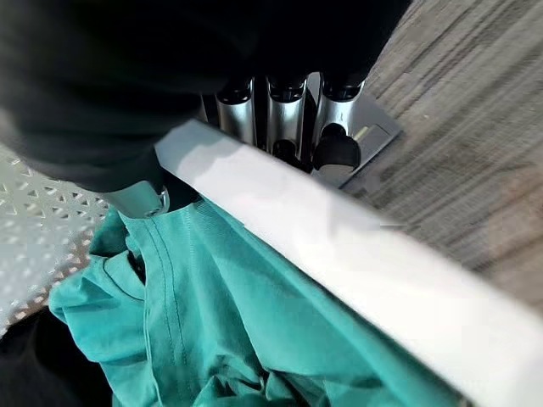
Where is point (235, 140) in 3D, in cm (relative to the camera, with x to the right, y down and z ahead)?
(-0.7, -2.4, 8.5)

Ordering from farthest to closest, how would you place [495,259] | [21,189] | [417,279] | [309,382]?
[495,259] → [21,189] → [309,382] → [417,279]

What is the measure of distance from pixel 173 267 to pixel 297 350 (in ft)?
0.23

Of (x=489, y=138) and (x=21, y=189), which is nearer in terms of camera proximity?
(x=21, y=189)

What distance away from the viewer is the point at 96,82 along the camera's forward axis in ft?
0.16

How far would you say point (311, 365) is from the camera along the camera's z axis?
8.6cm

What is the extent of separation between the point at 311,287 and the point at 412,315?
2.7cm

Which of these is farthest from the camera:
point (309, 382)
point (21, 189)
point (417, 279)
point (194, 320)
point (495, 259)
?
point (495, 259)

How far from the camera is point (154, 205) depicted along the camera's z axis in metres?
0.09

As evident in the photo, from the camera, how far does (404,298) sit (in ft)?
0.21

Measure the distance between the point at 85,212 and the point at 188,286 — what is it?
116 millimetres

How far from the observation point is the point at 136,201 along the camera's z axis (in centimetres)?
8.7

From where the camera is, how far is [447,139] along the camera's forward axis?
63.6 cm

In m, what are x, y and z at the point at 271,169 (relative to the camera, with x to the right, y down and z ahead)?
(0.004, -0.014, 0.079)

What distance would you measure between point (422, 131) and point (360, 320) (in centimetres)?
75.9

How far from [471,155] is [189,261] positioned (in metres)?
0.71

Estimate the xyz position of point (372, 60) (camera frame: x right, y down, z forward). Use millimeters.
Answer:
(33, -45, 78)

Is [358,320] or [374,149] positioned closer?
[358,320]

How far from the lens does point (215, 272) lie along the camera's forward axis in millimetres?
112

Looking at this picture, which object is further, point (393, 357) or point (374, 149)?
point (374, 149)

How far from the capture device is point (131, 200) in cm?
8.6

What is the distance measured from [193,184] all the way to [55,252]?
6.53 inches

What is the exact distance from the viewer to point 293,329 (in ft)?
0.29
